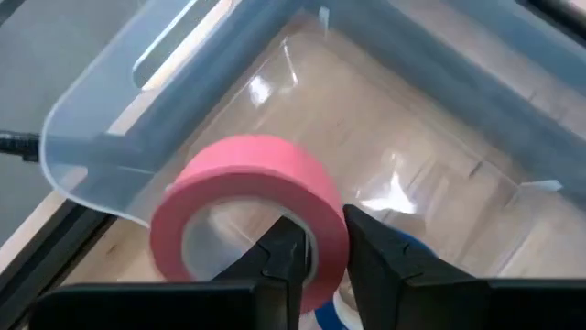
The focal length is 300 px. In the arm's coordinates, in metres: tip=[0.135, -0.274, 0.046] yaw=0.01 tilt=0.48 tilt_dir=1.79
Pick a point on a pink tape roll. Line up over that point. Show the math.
Pink tape roll: at (255, 166)
Spot straight below the gripper: (327, 216)
Error right in the picture ≈ -0.019 m
Error up in the picture ≈ 0.016 m
Picture right, in the arm's axes = (cos(yaw), sin(yaw)) = (cos(0.01), sin(0.01)) = (1.000, 0.010)
Picture up, in the arm's axes = (-sin(yaw), cos(yaw)) = (-0.010, 1.000)
Move = error right × picture right + error up × picture up = -0.019 × (1.000, 0.010) + 0.016 × (-0.010, 1.000) = (-0.019, 0.016) m
Target = tip + move = (0.135, -0.274) + (-0.019, 0.016) = (0.116, -0.258) m
Distance to move = √((-0.019)² + 0.016²) = 0.025 m
Lined up to begin with (within 0.02 m)? 0.025 ≥ 0.02, so no
